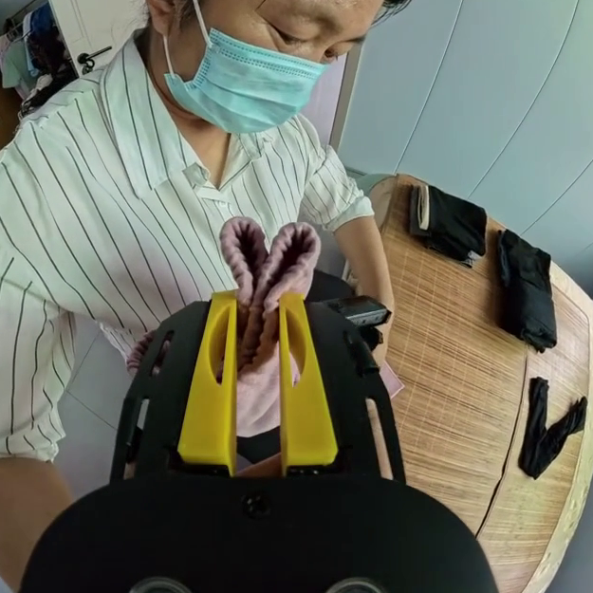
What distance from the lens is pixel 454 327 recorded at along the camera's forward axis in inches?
34.47

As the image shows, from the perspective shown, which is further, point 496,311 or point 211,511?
point 496,311

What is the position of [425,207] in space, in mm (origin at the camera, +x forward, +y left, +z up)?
(976, -526, 354)

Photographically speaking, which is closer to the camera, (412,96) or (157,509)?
(157,509)

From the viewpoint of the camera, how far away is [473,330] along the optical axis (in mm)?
884

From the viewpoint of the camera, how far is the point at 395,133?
145.3 cm

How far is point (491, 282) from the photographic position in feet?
3.233

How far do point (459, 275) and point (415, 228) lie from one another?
0.262 meters

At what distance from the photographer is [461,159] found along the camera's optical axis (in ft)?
4.645

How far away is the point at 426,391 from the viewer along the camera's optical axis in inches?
30.45

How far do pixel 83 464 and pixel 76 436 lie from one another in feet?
0.573

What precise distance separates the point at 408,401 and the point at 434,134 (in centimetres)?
152.7

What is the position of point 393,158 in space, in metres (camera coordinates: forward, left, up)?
(1.619, -0.679, 0.924)

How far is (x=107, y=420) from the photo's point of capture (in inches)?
45.43

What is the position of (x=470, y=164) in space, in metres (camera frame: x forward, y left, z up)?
(1.412, -1.149, 0.840)

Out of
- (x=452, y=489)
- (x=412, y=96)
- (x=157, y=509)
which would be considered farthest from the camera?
(x=412, y=96)

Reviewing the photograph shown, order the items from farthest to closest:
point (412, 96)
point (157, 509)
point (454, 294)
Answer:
1. point (412, 96)
2. point (454, 294)
3. point (157, 509)

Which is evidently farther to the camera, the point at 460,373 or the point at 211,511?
the point at 460,373

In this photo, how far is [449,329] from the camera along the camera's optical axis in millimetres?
871

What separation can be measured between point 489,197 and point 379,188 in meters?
1.036

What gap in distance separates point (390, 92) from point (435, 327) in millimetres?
1328

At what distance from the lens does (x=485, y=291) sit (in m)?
0.962

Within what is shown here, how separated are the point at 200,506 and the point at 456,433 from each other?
973 millimetres
